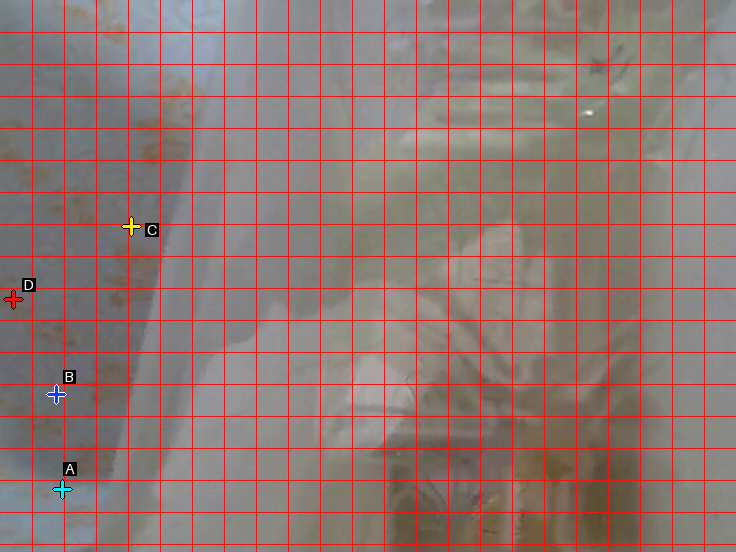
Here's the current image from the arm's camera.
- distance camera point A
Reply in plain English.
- The depth at point A is 51.3 cm.
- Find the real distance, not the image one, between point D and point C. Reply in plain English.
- The 3D distance between point D and point C comes to 7.8 cm.
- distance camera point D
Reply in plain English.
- Relative to the camera, point D sits at a depth of 35.9 cm.
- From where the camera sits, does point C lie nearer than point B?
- Yes
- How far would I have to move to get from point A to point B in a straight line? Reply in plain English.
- From point A to point B it is 12.5 cm.
